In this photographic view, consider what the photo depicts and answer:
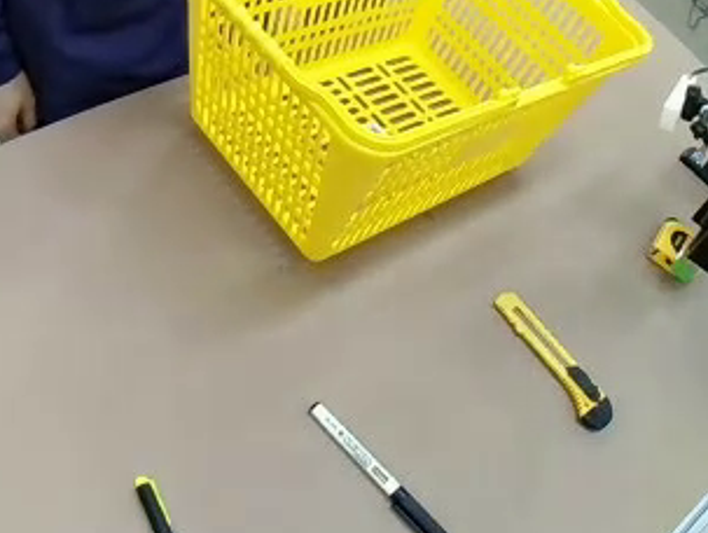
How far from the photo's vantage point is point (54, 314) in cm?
60.9

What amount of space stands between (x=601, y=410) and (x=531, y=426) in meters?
0.066

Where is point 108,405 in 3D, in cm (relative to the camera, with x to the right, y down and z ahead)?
(-17.6, 9.4, 58.1)

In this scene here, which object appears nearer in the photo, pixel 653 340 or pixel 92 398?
pixel 92 398

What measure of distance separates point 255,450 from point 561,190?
43.2 centimetres

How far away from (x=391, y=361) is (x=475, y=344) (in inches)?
3.11

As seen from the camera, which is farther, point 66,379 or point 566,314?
point 566,314

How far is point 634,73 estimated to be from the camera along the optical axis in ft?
3.367

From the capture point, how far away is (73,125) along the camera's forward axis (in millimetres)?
719

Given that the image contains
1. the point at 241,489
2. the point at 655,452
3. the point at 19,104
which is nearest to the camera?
the point at 241,489

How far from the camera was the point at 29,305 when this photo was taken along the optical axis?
60.9 centimetres

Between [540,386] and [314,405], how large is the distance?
0.202 metres

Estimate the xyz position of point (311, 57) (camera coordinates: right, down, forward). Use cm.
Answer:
(-4.4, -20.4, 81.2)

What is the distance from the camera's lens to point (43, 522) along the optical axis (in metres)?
0.519

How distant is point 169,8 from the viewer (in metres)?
0.833

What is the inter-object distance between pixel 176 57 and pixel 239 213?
0.885 ft

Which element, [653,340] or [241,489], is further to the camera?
[653,340]

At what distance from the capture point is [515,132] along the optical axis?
70.6cm

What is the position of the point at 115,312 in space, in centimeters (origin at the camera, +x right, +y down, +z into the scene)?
(-18.1, 3.1, 62.6)

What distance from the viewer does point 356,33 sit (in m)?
0.832

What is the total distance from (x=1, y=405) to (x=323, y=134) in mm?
291

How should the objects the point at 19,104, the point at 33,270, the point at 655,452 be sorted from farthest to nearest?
the point at 19,104 > the point at 655,452 > the point at 33,270

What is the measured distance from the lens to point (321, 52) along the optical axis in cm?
81.9
